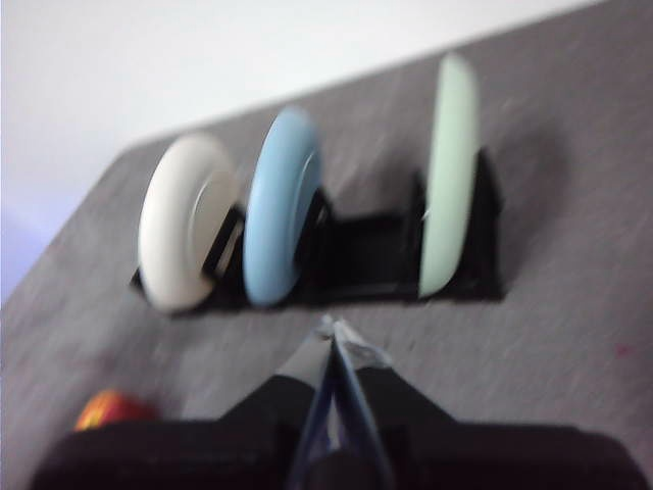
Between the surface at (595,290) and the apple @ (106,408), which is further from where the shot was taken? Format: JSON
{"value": "apple @ (106,408)"}

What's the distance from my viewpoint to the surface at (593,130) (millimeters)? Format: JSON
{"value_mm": 468}

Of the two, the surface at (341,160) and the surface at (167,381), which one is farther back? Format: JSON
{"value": "surface at (341,160)"}

